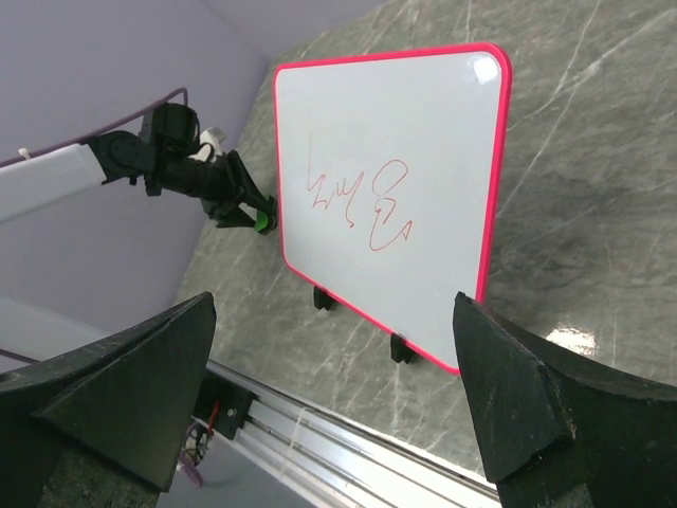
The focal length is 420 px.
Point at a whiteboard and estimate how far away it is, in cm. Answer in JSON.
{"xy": [391, 138], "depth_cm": 38.7}
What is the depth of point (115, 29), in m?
0.80
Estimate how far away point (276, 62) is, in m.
1.00
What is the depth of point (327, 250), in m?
0.52
